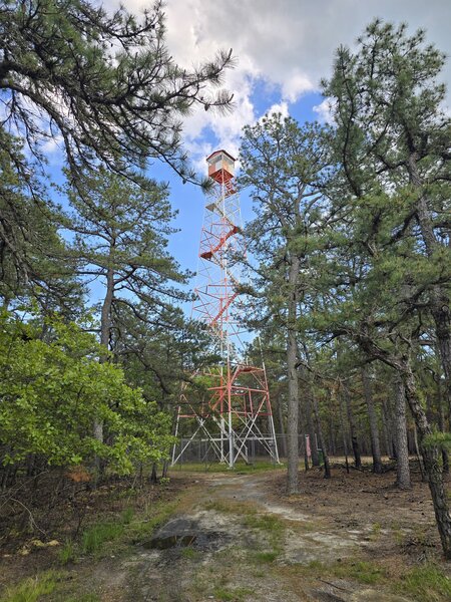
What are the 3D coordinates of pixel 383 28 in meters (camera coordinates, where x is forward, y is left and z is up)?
(6.57, -2.90, 5.00)

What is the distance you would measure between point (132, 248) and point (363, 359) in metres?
7.63

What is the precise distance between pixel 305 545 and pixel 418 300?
15.0ft

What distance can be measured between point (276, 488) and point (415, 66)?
11.3 metres

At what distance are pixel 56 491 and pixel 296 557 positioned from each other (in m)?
3.75

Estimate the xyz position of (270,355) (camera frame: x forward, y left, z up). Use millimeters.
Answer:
(17266, -2154, -2638)

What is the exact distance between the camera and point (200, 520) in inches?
291

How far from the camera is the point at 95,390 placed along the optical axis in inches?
201

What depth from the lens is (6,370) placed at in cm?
471

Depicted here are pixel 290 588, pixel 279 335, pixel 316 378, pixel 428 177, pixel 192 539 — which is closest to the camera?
pixel 290 588

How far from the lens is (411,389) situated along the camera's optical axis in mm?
4477

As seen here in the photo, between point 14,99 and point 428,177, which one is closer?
point 14,99

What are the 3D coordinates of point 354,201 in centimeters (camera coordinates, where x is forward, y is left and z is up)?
(538, -194, 150)

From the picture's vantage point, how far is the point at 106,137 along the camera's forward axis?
430 centimetres

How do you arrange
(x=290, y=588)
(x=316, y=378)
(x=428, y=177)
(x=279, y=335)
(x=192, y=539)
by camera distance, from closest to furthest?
(x=290, y=588), (x=192, y=539), (x=428, y=177), (x=316, y=378), (x=279, y=335)

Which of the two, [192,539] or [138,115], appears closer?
[138,115]

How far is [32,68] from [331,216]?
8079mm

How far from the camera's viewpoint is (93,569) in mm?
4676

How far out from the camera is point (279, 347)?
10766 mm

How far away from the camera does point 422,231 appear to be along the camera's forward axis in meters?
6.92

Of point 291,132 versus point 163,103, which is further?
point 291,132

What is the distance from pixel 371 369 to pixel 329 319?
357 inches

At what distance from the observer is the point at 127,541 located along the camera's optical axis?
602 cm
